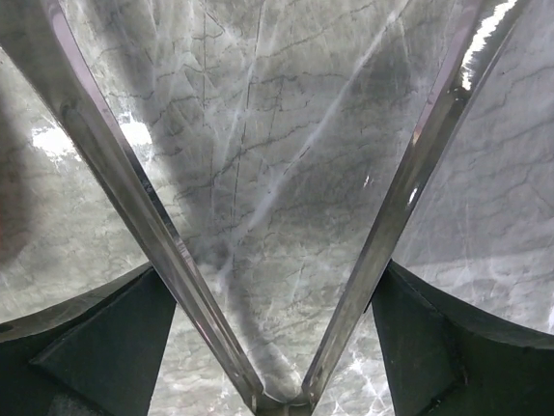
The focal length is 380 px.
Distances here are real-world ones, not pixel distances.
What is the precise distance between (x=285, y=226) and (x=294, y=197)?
13mm

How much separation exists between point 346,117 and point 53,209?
0.11m

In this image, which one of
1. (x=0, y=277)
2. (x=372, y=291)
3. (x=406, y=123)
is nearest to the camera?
(x=406, y=123)

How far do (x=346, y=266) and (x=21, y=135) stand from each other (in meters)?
0.12

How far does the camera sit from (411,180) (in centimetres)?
12.7

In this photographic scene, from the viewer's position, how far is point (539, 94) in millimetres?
109

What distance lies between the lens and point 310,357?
18.8 centimetres

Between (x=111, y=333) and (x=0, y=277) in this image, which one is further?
(x=0, y=277)

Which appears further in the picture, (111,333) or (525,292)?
(525,292)

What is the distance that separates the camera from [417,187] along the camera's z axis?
5.05 inches

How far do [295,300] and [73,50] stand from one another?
120mm

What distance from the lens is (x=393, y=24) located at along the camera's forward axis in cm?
10.0

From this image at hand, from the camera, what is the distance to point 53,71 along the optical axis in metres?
0.11

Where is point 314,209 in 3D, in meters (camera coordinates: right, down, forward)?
(0.013, 0.001, 0.136)

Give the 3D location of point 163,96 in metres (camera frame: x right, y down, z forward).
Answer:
(-0.034, -0.033, 0.115)

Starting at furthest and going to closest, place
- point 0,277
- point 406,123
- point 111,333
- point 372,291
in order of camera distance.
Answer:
point 0,277 > point 372,291 > point 406,123 > point 111,333

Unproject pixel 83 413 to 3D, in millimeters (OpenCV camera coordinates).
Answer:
(-42, 44, 81)

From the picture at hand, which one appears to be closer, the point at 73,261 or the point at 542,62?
the point at 542,62

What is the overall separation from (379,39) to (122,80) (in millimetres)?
75

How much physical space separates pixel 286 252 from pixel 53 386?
9.1cm

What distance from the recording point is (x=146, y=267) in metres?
0.12

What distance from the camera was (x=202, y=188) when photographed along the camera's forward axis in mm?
133

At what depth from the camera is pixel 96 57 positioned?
10.9 cm
